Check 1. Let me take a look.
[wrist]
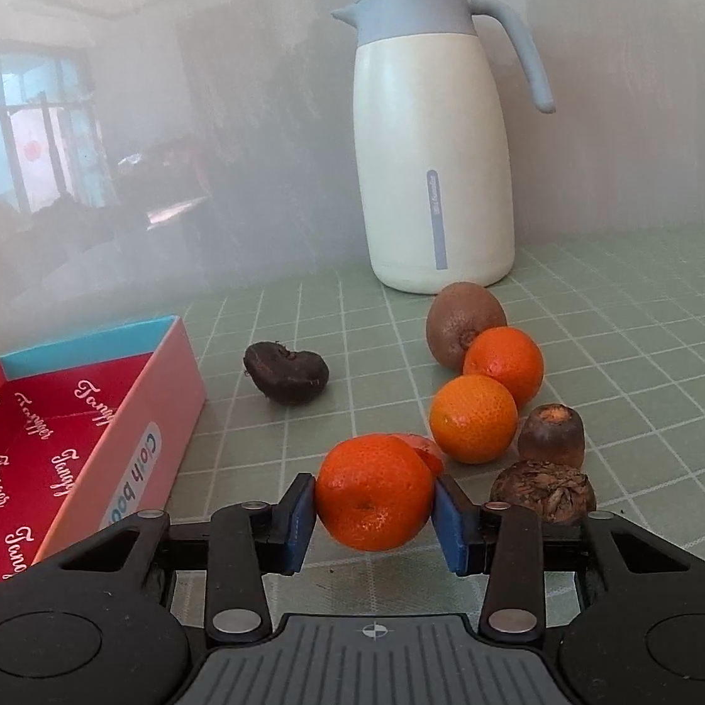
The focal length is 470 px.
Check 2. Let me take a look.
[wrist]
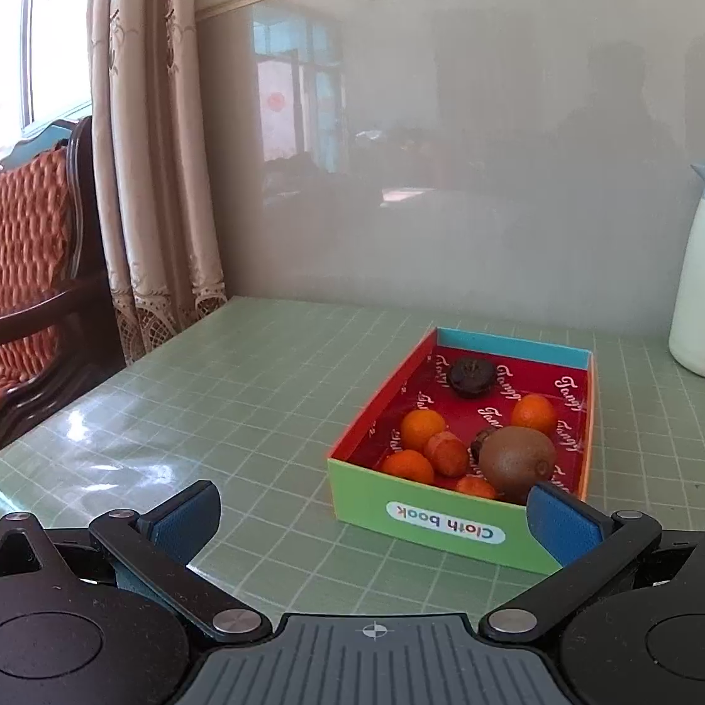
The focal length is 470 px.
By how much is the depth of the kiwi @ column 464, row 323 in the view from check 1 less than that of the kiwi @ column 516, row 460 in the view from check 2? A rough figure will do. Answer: 54 mm
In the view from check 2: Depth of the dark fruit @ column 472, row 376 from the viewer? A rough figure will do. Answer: 450 mm
